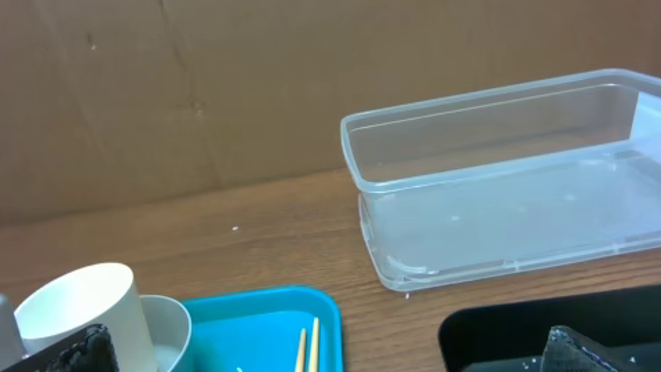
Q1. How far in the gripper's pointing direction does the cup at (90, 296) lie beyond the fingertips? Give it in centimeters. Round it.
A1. Around 16 cm forward.

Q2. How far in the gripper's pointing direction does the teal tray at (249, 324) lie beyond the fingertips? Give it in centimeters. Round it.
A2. Around 22 cm forward.

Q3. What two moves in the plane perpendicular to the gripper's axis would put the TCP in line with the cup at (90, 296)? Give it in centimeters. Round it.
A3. Aligning the claw with the cup at (90, 296) in the gripper's frame takes 16 cm to the left and 12 cm down.

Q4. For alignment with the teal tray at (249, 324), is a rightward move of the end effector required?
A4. no

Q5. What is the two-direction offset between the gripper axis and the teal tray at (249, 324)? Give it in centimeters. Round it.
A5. Go 7 cm to the left and 19 cm down.

